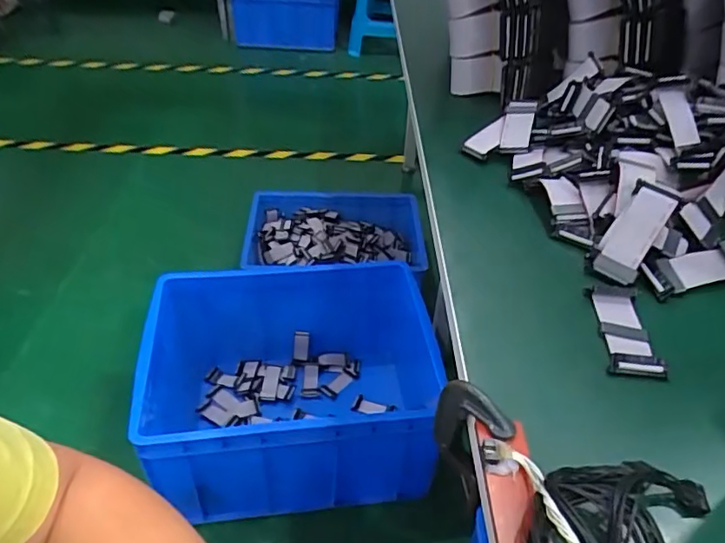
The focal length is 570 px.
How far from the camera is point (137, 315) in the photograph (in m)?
1.771

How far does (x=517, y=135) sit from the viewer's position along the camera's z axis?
2.180ft

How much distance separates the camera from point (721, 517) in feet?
1.157

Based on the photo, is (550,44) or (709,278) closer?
(709,278)

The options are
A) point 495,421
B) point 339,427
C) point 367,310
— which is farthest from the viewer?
point 367,310

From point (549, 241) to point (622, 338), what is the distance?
0.133m

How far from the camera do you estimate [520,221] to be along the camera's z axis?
1.967 ft

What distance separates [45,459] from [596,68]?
75.0 cm

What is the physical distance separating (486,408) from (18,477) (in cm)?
29.2

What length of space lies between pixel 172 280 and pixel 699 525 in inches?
43.62

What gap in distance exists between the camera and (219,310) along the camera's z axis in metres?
1.325

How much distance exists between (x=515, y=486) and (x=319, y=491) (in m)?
0.800

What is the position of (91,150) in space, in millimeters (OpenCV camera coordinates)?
(-1135, -507, 2389)

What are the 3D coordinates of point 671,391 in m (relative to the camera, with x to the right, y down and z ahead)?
(0.232, 0.090, 0.428)

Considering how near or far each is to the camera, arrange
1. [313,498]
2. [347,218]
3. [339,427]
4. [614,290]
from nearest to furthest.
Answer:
[614,290] < [339,427] < [313,498] < [347,218]

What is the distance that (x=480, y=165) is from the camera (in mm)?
693

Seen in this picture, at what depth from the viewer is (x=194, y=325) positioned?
1.317 meters

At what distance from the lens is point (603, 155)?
588 mm

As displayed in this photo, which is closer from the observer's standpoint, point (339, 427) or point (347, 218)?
point (339, 427)

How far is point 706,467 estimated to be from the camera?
0.387m

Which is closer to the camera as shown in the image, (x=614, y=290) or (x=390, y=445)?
(x=614, y=290)

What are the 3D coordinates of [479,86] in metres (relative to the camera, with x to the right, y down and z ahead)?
(0.170, -0.269, 0.832)
